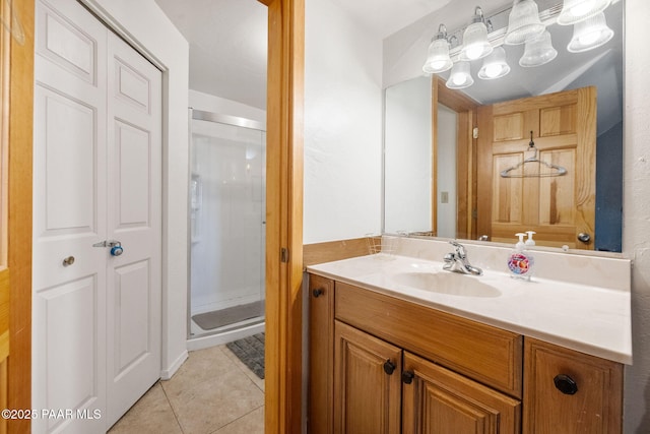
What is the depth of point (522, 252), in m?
1.001
